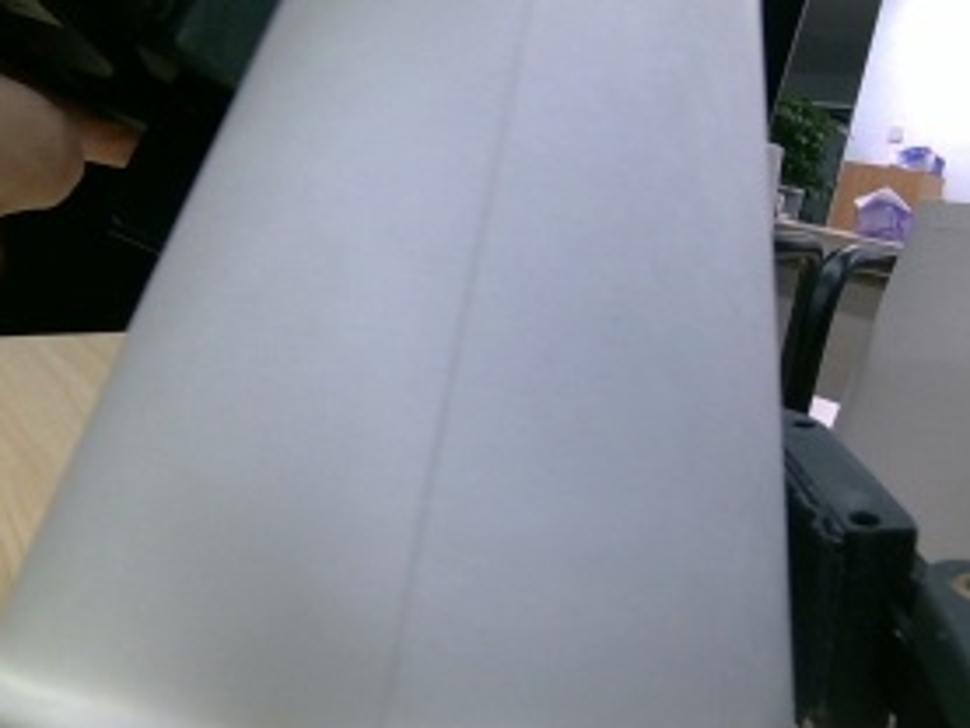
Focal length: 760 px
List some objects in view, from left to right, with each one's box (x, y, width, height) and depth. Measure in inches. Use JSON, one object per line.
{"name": "black chair", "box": [774, 234, 122, 179], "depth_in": 6.5}
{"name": "cardboard box", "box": [826, 161, 119, 70], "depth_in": 92.1}

